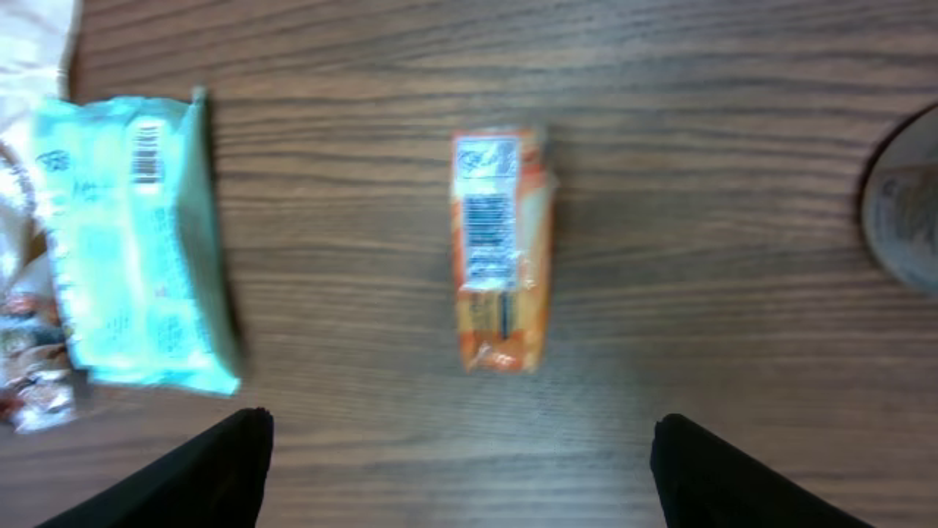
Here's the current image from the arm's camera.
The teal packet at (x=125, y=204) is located nineteen centimetres from the end effector's fingertips.
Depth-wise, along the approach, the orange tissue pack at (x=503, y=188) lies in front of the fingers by six centimetres.
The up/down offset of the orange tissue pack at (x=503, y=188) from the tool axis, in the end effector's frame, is three centimetres up.
